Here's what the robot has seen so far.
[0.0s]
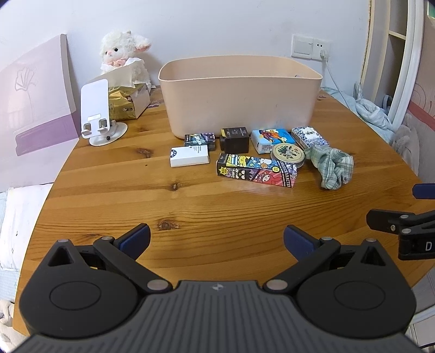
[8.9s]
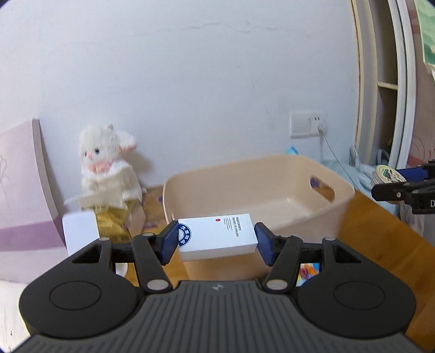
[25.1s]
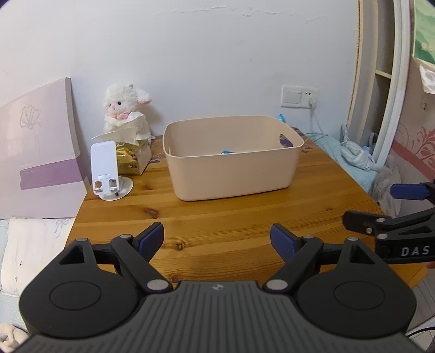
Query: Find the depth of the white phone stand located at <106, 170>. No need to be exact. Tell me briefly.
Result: Roughly 40 centimeters.
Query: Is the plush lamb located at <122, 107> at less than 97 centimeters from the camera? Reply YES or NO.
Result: YES
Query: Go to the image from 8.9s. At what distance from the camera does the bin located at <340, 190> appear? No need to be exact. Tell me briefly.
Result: Its depth is about 31 centimeters.
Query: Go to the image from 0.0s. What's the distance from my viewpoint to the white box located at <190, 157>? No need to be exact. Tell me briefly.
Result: Approximately 30 centimeters.
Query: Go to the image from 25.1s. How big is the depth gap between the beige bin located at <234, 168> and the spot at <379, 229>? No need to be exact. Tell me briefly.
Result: The gap is 27 centimeters.
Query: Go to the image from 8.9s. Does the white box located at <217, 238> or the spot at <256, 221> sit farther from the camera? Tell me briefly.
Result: The spot at <256, 221> is deeper.
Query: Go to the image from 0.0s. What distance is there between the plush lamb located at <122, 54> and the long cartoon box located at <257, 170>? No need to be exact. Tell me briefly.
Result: Just about 49 centimeters.
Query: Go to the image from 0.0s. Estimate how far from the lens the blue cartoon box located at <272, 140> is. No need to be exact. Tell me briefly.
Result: Roughly 32 centimeters.
